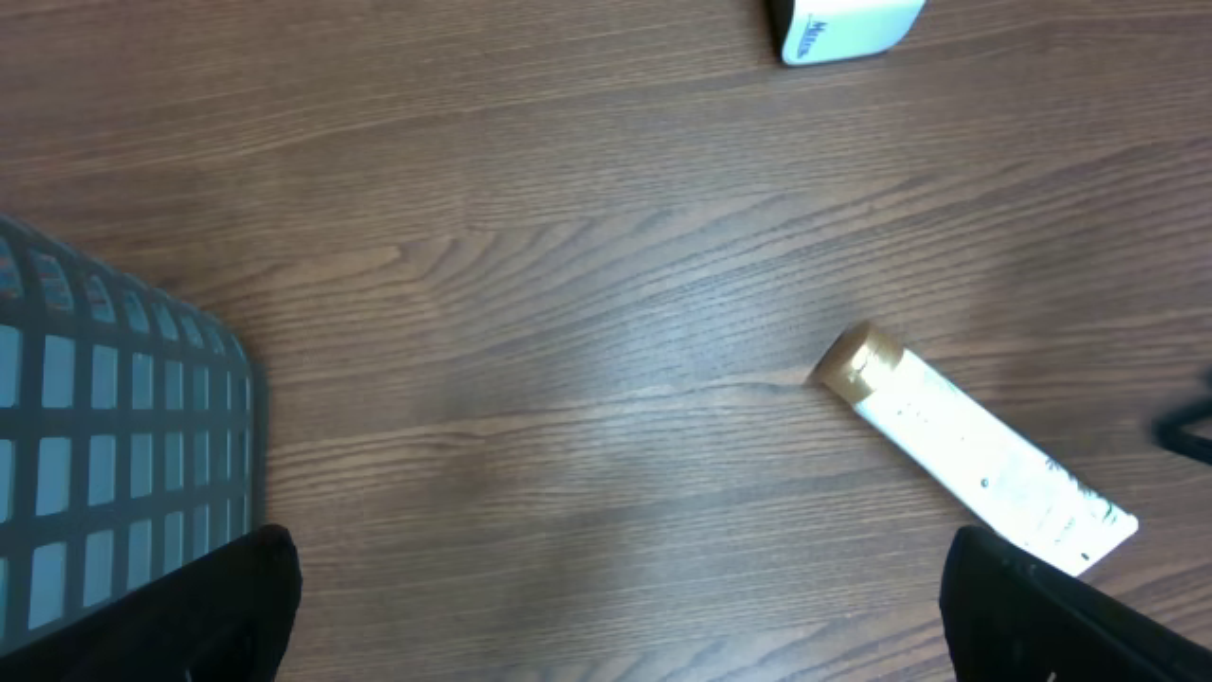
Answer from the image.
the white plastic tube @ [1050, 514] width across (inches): 1.9
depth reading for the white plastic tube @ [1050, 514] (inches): 13.8
